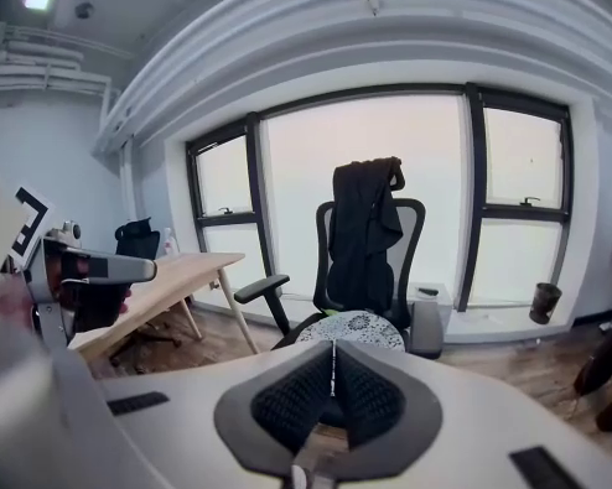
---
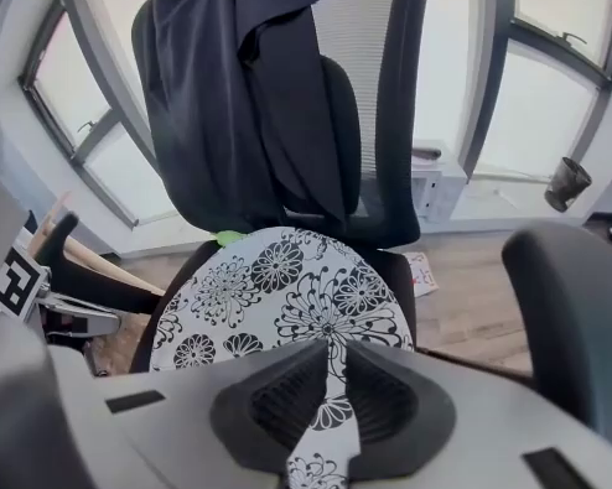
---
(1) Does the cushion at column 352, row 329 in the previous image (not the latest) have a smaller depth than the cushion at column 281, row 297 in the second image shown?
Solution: no
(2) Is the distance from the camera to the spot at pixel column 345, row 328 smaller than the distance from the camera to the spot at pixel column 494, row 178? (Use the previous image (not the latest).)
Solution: yes
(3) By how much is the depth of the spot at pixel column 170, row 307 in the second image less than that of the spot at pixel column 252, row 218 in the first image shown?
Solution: 1381 millimeters
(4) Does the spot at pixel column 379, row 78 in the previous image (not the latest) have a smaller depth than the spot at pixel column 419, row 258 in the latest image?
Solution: no
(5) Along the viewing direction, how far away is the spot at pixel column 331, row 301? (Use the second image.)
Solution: approx. 231 millimeters
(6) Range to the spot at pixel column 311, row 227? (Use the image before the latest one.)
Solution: approx. 1550 millimeters
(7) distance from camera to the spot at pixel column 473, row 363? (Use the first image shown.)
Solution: approx. 768 millimeters
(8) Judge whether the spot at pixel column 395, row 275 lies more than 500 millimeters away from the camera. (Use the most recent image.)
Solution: no
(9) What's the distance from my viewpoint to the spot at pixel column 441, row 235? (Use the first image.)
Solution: approx. 1131 millimeters
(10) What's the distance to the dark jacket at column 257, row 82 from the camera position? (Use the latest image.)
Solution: approx. 175 millimeters
